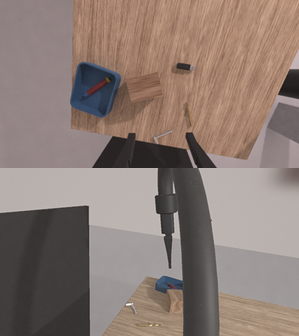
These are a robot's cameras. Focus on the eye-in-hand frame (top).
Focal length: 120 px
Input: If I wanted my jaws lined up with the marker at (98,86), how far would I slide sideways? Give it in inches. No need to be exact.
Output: For the fingers to line up with the marker at (98,86), the hand should shift 6 inches to the left.
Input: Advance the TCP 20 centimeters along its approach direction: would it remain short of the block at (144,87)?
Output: no
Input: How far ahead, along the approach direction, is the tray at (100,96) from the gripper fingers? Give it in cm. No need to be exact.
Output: Along where the gripper points, the separation between its tips and the tray at (100,96) is 19 centimeters.
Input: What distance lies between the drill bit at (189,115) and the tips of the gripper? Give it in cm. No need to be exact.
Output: The drill bit at (189,115) is located 21 centimeters from the end effector's fingertips.
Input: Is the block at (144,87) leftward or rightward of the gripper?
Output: In this image, the block at (144,87) sits on the gripper's left.
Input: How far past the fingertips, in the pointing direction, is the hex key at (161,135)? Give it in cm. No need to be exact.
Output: Along the gripper's pointing direction, the hex key at (161,135) lies ahead of the fingertips by 16 centimeters.
